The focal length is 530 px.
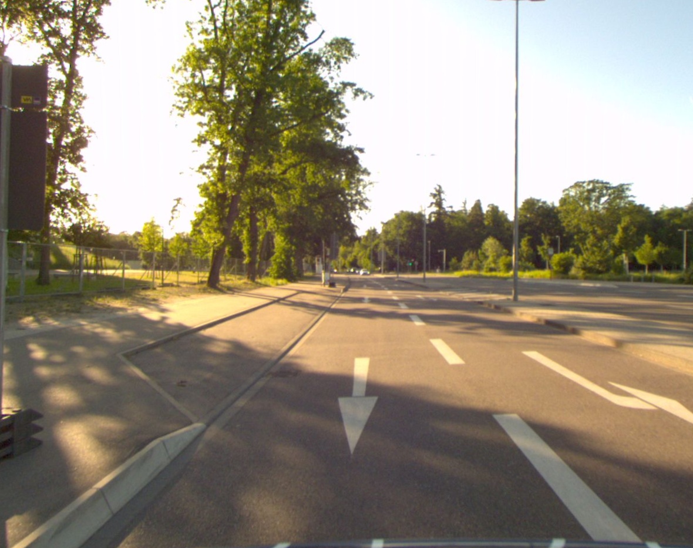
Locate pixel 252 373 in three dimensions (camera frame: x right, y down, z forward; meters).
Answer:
(-1.53, 1.64, 9.01)

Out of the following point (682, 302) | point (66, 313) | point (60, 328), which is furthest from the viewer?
point (682, 302)

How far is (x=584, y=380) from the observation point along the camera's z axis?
7303mm

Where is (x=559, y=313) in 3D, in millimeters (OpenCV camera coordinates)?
(6299, 1178, 15364)

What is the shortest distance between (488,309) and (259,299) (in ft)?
34.1

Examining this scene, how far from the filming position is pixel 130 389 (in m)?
7.35

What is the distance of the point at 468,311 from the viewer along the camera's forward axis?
18.8 m

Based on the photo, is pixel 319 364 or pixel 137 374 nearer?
pixel 137 374

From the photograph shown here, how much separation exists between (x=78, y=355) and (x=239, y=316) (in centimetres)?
755

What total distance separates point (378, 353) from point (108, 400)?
522 centimetres

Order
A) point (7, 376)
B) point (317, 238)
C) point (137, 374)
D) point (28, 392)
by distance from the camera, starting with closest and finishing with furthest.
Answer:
point (28, 392), point (7, 376), point (137, 374), point (317, 238)

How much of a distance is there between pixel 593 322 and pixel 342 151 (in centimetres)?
2867

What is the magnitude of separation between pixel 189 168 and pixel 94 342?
71.8 feet

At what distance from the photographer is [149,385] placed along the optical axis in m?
7.87

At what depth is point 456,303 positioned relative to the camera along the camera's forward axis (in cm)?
2227

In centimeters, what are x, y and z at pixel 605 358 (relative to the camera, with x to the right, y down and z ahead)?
(442, 143, 883)

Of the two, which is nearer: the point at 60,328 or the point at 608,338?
the point at 608,338

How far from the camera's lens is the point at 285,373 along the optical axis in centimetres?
902

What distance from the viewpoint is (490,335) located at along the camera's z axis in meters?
12.3

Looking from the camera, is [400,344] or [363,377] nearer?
[363,377]

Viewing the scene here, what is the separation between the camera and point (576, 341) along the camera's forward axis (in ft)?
35.5

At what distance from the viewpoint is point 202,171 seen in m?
32.4

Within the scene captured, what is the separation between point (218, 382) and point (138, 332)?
5.19 metres
